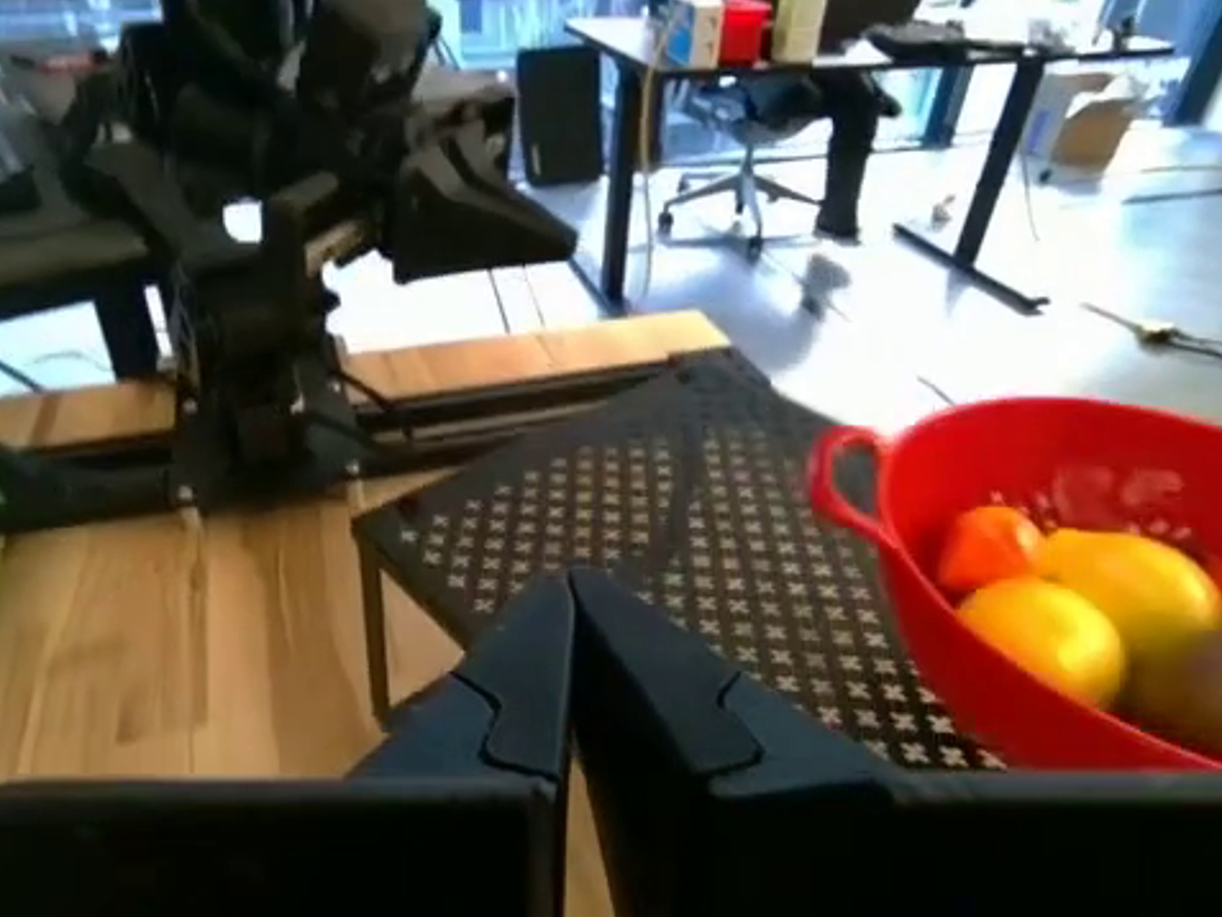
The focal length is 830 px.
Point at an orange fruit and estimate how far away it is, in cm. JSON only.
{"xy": [992, 536], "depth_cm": 25.8}
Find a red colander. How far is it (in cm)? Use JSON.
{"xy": [1102, 467], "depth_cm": 27.5}
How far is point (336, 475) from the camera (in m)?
0.554
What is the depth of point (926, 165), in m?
3.799
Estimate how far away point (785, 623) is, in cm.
29.0
